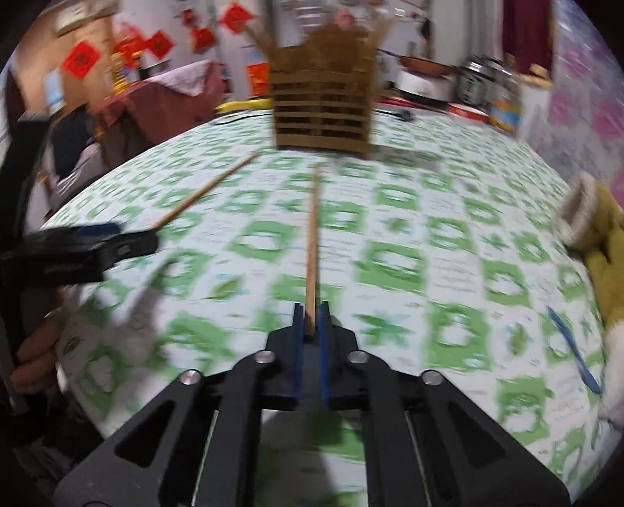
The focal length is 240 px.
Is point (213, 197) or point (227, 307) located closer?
point (227, 307)

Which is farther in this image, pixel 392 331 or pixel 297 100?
pixel 297 100

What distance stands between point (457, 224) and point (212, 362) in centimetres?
21.1

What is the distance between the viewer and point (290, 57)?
279 mm

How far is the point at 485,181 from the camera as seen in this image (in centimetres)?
24.7

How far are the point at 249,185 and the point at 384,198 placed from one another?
0.460ft

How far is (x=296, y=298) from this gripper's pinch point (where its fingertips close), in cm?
1.6

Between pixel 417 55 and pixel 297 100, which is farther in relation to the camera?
pixel 417 55

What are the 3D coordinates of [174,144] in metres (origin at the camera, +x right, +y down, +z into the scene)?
(-0.312, -0.236, 0.438)

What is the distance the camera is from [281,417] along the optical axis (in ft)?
0.283

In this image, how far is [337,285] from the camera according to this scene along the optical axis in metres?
0.143

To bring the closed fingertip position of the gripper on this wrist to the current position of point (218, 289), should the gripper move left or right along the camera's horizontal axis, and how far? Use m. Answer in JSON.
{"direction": "left", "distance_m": 0.060}

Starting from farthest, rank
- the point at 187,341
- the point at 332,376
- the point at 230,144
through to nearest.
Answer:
the point at 230,144
the point at 187,341
the point at 332,376

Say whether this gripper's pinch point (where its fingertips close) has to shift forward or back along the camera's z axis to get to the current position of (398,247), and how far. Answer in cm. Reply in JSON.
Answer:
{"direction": "forward", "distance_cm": 3.7}

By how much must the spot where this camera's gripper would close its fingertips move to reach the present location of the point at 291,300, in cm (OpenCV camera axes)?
(-1.3, -0.7, 0.7)

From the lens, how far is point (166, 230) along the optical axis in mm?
193

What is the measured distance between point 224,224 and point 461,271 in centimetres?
19.1

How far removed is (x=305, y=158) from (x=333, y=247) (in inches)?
6.81

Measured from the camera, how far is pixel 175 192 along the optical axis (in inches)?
9.80

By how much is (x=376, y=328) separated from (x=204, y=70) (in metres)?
2.143

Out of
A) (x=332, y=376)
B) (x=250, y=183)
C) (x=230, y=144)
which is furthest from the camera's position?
(x=230, y=144)

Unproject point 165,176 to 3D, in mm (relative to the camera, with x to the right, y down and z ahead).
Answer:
(-215, -106, 291)

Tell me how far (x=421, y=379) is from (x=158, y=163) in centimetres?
46.3

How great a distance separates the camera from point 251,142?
0.367 m

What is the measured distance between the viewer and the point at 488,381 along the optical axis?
87mm

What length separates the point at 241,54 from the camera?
184.0cm

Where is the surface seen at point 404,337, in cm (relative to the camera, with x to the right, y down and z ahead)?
(4.8, 4.6, 11.4)
